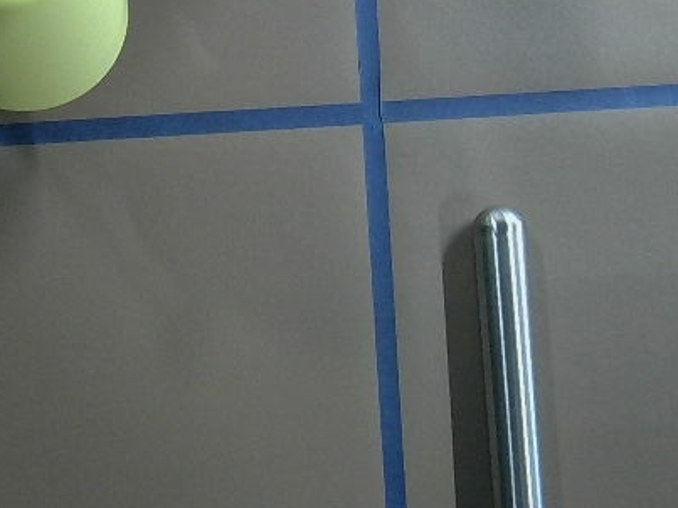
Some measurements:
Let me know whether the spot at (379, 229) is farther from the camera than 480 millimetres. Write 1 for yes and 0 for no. 0
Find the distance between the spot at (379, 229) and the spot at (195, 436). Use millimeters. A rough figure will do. About 129 millimetres
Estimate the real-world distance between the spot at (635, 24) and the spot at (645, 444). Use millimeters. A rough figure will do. About 197 millimetres
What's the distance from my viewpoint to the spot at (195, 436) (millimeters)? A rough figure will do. About 361 millimetres
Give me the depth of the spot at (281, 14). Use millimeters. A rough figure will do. About 359 millimetres
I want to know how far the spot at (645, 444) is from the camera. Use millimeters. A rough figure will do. About 373 millimetres
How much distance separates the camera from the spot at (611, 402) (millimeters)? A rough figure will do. About 371 millimetres
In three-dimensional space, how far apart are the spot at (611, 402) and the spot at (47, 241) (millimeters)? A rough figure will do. About 274 millimetres
